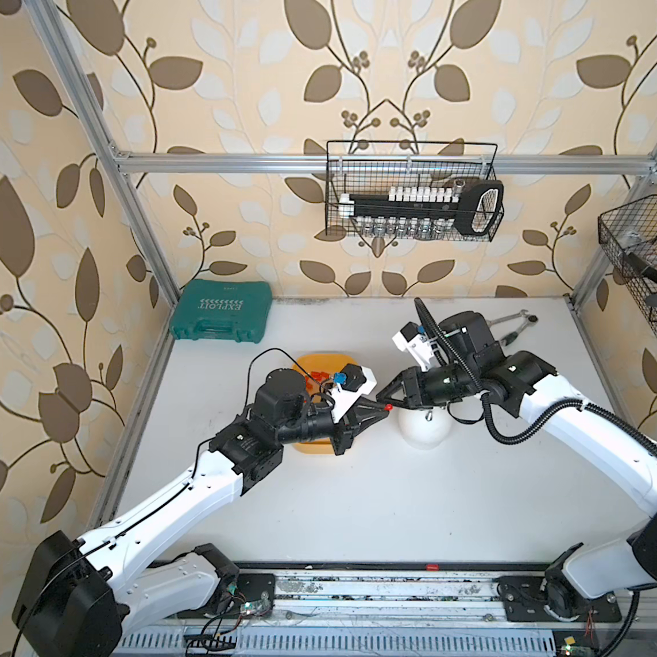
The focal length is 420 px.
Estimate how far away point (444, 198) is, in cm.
83.9
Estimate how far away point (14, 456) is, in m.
0.69
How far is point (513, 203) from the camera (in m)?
1.02
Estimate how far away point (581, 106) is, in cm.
85.3
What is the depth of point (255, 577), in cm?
76.3
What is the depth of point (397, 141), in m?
0.92
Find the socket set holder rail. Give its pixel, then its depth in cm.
(475, 206), 85.0 cm
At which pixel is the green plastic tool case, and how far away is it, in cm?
(241, 311), 113.4 cm
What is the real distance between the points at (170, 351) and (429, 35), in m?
0.92
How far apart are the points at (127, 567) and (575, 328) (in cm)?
114.9
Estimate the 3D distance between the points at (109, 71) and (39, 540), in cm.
87.7
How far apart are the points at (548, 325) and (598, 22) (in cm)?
67.9
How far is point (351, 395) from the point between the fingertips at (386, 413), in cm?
11.4
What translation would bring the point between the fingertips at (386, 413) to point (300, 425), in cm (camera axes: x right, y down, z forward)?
-13.4, 0.5, -8.3
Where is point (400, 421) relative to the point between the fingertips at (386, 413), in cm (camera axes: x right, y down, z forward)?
4.7, 5.3, 20.8
